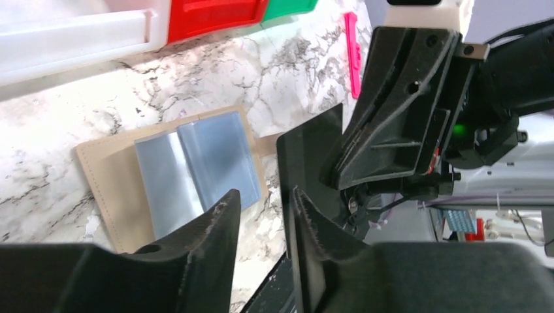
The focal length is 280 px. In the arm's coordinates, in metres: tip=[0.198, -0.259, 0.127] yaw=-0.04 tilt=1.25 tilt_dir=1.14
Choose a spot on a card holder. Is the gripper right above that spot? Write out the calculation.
Card holder: at (170, 171)
Going straight down, the gripper lands at: (163, 202)
Offset right in the picture ≈ 0.003 m
Offset up in the picture ≈ 0.025 m
Picture right, in the arm's axes = (cos(yaw), sin(yaw)) = (cos(-0.04), sin(-0.04)) = (0.999, -0.040)
Picture up, in the arm's axes = (-sin(yaw), cos(yaw)) = (0.040, 0.999)
Move = offset right × picture right + offset up × picture up = 0.003 × (0.999, -0.040) + 0.025 × (0.040, 0.999) = (0.004, 0.025) m
Goal = tip + move = (0.198, -0.259) + (0.004, 0.025) = (0.202, -0.234) m
Distance to move = √(0.004² + 0.025²) = 0.025 m
Lined up (within 0.02 m)? 0.025 ≥ 0.02, so no
